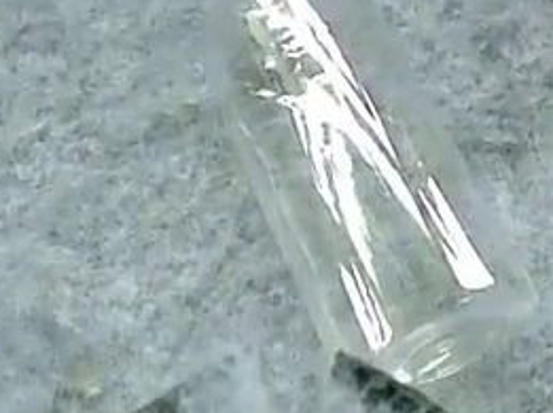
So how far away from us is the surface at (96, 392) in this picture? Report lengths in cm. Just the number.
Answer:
20.2
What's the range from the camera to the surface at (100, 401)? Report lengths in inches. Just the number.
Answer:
7.9
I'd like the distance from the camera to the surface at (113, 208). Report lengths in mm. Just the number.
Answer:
222
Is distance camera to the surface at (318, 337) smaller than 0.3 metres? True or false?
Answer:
True.
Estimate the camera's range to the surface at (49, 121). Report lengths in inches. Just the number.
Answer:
9.2
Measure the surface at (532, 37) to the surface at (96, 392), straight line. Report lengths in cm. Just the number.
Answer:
13.5
